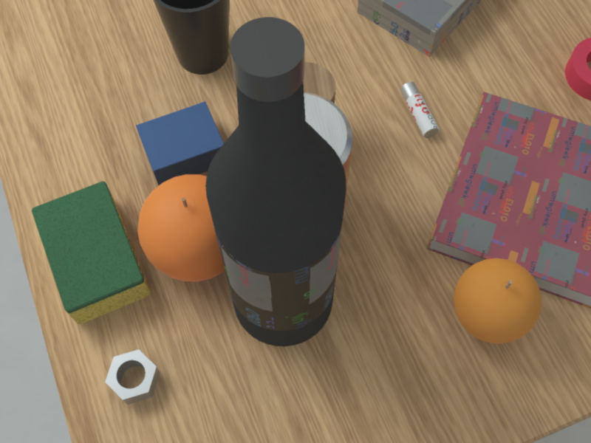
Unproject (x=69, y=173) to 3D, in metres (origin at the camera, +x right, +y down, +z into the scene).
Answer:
(-0.188, -0.039, 0.618)

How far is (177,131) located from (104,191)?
0.253ft

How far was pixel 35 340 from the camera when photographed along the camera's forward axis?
1.217 m

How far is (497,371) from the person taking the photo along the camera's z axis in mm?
546

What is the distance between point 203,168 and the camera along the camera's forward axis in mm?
612

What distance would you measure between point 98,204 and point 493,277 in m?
0.296

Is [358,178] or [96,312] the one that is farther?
[358,178]

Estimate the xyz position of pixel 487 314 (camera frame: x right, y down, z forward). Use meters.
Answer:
(0.132, 0.064, 0.513)

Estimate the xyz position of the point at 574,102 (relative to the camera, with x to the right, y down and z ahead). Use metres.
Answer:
(0.241, -0.103, 0.645)

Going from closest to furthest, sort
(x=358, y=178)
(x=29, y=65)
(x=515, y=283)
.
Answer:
1. (x=515, y=283)
2. (x=358, y=178)
3. (x=29, y=65)

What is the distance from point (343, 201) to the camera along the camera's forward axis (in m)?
0.401

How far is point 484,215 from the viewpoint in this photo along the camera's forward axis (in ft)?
1.894

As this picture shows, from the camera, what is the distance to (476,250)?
0.565 meters

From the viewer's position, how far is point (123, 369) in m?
0.542

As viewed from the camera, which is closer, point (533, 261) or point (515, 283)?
point (515, 283)

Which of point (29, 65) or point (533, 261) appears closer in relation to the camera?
point (533, 261)

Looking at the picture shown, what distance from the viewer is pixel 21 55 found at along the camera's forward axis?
0.671m

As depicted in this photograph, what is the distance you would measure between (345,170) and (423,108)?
14.8 cm

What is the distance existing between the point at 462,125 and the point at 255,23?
36.8 cm

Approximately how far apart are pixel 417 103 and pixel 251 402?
28.2cm

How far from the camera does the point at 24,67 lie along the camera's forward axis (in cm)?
66.5

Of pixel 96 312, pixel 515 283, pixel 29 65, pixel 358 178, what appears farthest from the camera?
pixel 29 65

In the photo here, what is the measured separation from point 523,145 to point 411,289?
15.1 centimetres
